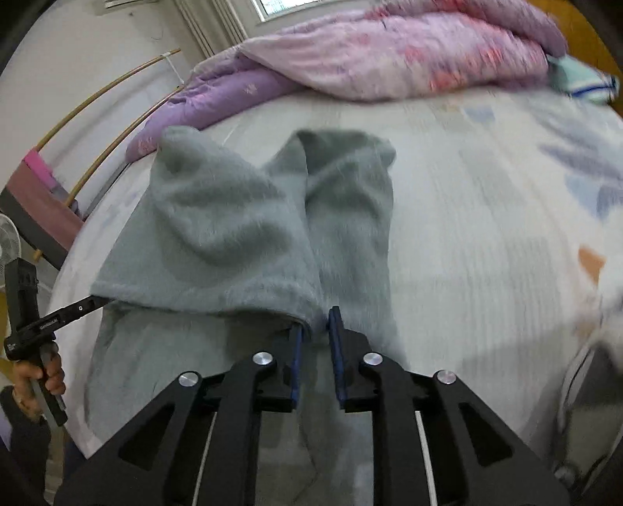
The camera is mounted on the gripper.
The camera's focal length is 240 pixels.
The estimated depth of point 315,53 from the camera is 409 mm.
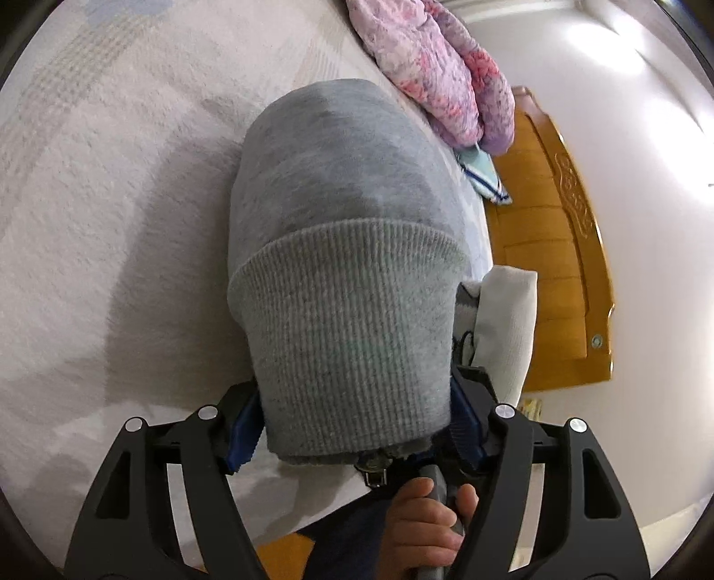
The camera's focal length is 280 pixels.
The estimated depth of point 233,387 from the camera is 85 mm.
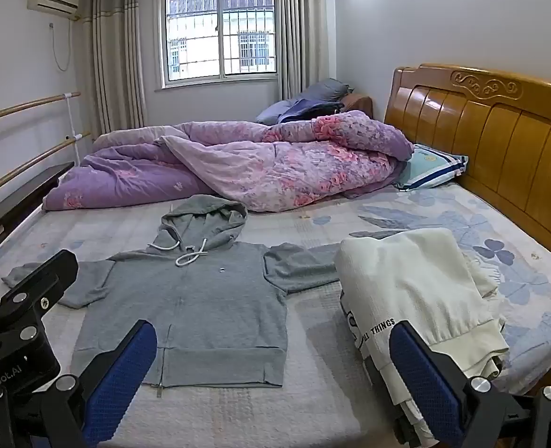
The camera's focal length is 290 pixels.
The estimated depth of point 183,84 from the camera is 3107 mm.
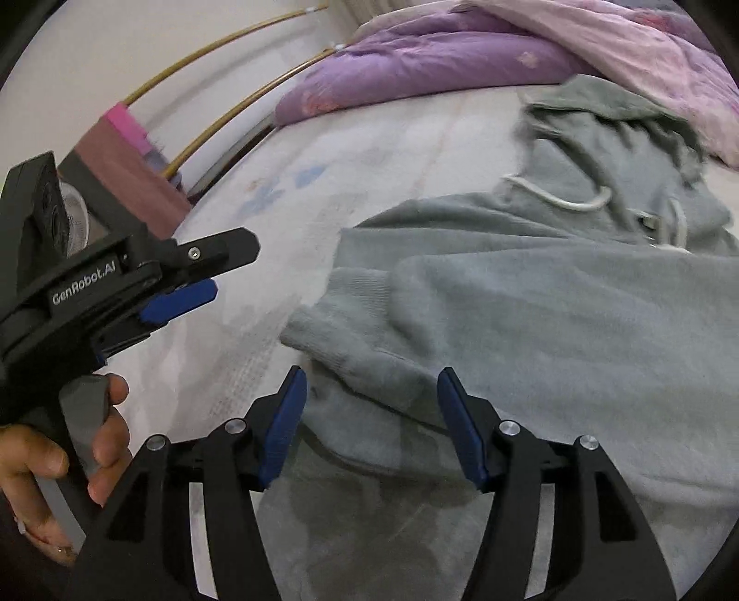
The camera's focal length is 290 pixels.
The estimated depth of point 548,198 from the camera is 193 mm.
